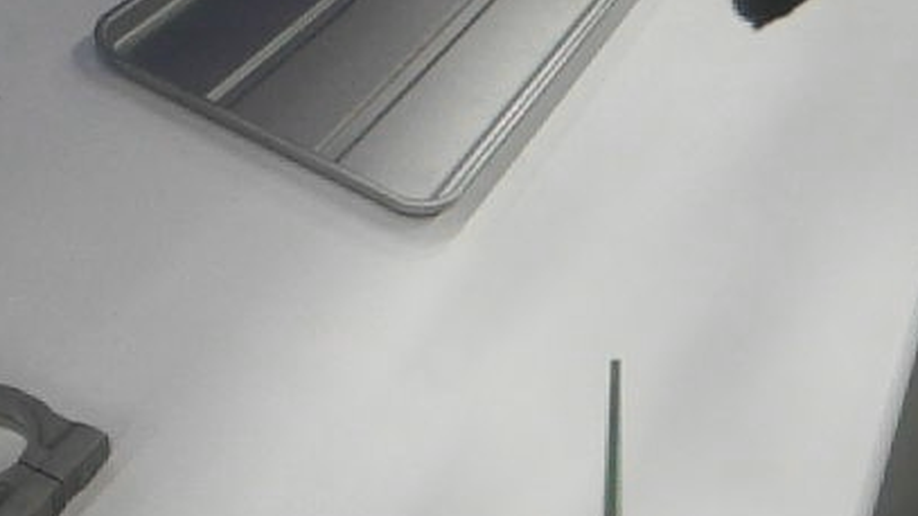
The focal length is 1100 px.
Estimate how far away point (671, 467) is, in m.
0.370
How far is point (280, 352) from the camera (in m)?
0.356
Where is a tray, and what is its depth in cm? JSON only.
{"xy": [386, 52], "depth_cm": 45.3}
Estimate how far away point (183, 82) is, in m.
0.412
